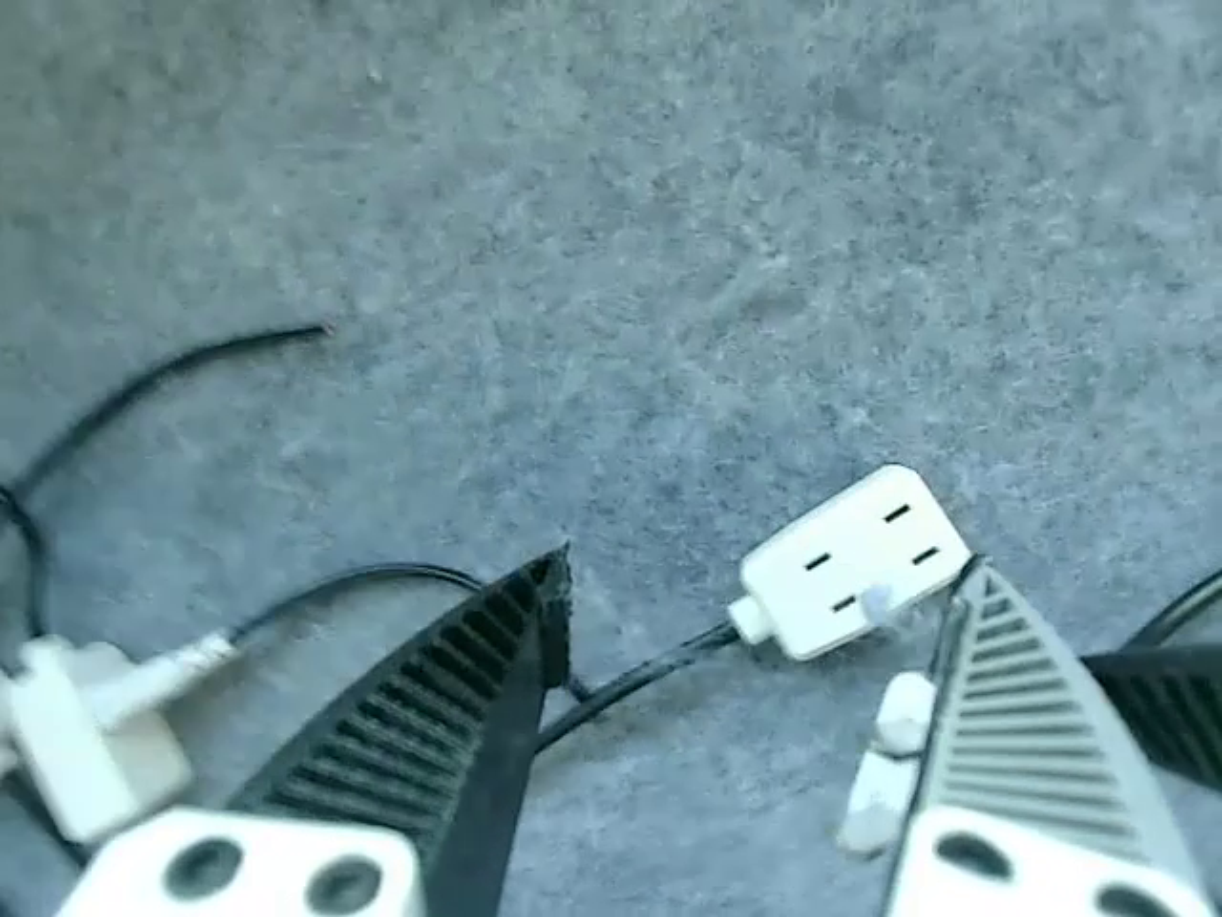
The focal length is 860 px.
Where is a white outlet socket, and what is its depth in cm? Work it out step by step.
Location: (850, 562)
Edges: (743, 640), (940, 507)
Span in the image = sqrt((940 - 743)^2 + (640 - 507)^2) = 238 px
Actual span: about 6.1 cm
Depth = focal length * actual span / span in the image = 860 * 6.1 / 238 = 22.0 cm
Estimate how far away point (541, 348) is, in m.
0.24
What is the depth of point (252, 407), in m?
0.25
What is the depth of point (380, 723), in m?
0.09
